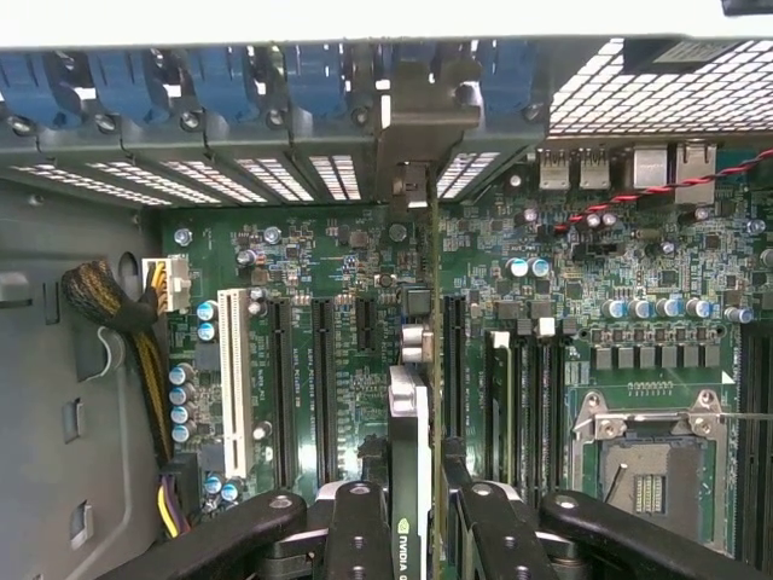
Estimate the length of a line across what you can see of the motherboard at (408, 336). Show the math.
Physical span ≈ 27.5 cm
Edges: (168, 318), (739, 362)
Span in the image = sqrt((739 - 168)^2 + (362 - 318)^2) = 573 px
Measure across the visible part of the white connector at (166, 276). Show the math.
Physical span ≈ 2.3 cm
Edges: (166, 257), (166, 311)
Span in the image = 311 - 257 = 54 px
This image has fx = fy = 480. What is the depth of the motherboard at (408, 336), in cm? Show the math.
Distance = focal length * physical span / span in the image = 480 * 27.5 / 573 = 23.0 cm
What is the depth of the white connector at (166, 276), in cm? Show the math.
Distance = focal length * physical span / span in the image = 480 * 2.3 / 54 = 20.4 cm
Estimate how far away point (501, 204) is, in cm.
22.3
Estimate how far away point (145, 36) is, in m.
0.072
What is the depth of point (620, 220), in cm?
22.4
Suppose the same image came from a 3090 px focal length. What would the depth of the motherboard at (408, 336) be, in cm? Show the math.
Distance = focal length * physical span / span in the image = 3090 * 27.5 / 573 = 148.3 cm
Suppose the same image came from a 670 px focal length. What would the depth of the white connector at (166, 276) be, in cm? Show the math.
Distance = focal length * physical span / span in the image = 670 * 2.3 / 54 = 28.5 cm
